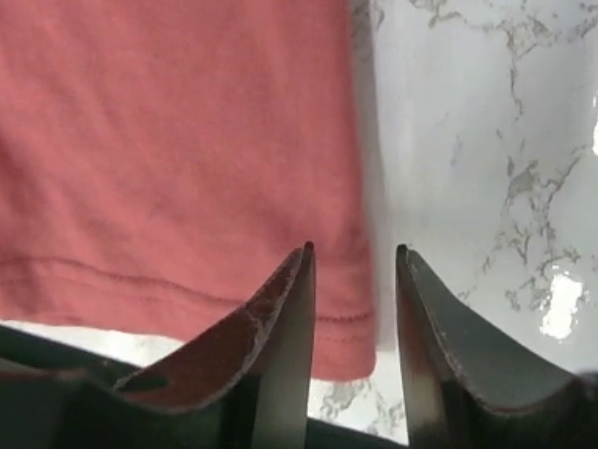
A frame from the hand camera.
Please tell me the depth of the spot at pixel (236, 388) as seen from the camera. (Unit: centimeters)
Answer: 7.2
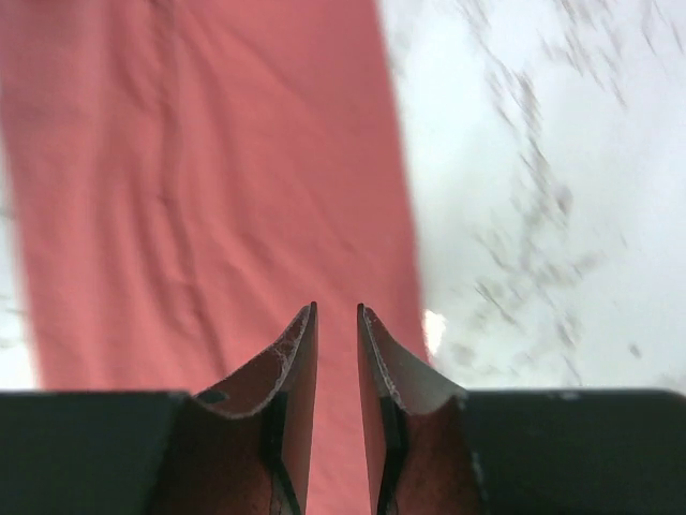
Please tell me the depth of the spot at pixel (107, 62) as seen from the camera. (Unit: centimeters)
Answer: 25.4
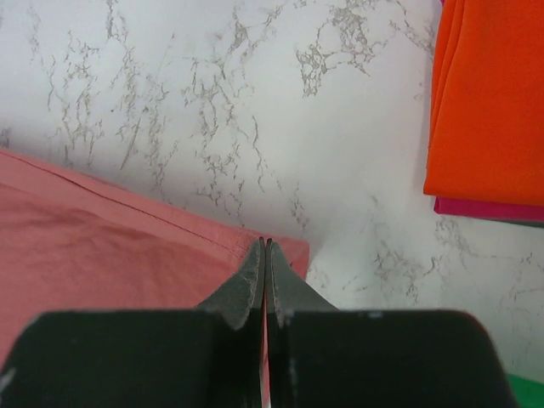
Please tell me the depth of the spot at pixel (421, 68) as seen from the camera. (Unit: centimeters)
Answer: 26.7
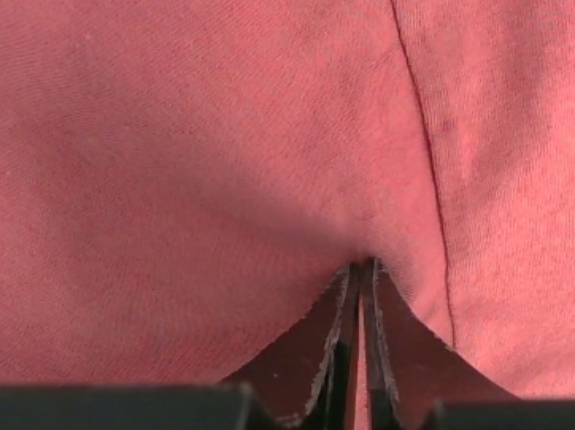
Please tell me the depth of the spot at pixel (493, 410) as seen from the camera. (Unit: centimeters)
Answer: 3.4
